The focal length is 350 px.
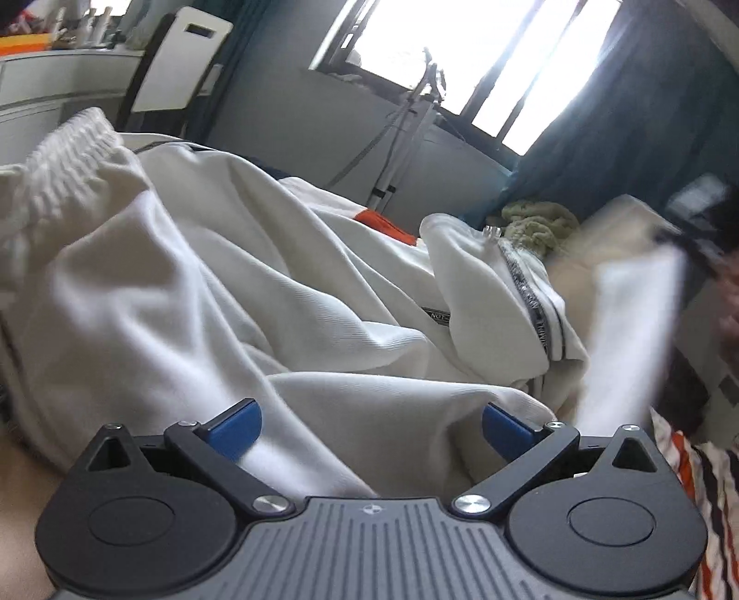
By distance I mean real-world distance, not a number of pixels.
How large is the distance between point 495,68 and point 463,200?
2.390ft

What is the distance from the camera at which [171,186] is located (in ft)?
0.771

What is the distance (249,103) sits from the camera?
4.416 feet

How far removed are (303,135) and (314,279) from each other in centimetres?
144.5

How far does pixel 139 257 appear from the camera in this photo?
0.144 meters

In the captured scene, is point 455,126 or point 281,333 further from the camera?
point 455,126

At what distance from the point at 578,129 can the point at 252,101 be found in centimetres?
152.3

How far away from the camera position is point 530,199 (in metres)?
1.356

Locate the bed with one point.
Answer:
(702, 466)

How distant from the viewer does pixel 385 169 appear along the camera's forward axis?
4.594 ft

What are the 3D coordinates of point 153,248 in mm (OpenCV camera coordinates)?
(-114, -38, 148)

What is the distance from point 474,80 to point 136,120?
64.30 inches

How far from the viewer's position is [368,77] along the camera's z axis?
1343mm

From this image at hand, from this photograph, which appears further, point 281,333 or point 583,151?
point 583,151

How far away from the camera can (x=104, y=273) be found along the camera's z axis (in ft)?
0.434

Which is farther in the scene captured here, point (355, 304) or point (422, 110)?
point (422, 110)

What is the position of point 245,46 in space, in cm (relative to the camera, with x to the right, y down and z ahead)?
(-61.7, -130.3, 115.4)

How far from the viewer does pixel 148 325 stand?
0.135 meters
